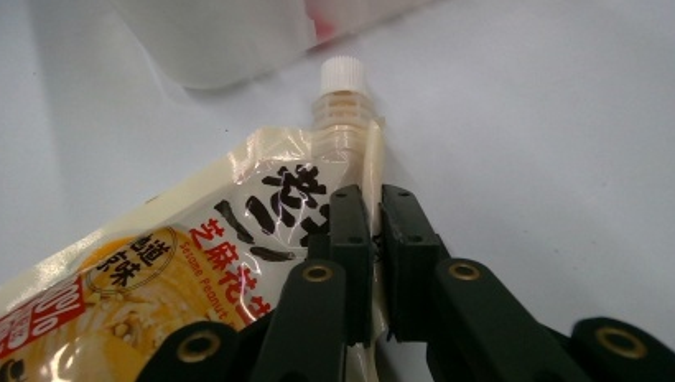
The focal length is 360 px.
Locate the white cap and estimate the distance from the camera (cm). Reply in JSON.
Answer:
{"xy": [343, 73], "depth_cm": 11.0}

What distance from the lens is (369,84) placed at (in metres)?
0.15

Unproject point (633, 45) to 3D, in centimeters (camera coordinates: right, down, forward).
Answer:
(12.4, -6.1, 14.8)

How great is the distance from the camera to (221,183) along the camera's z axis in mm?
117

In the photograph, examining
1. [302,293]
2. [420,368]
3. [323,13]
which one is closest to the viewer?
[302,293]

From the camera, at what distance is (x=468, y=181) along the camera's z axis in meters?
0.12

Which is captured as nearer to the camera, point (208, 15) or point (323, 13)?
point (208, 15)

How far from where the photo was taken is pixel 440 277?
2.59 inches

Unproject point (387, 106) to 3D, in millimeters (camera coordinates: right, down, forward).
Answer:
(20, -33, 141)

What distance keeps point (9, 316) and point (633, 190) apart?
0.612 ft

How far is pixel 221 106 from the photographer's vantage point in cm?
14.8

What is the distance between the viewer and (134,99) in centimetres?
15.5

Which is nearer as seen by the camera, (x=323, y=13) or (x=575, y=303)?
(x=575, y=303)

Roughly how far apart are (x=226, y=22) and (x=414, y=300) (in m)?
0.11

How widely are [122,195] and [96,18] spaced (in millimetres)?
121

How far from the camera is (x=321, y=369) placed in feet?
0.15

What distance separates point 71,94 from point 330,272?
0.527 ft

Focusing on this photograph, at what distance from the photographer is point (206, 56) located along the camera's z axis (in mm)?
133
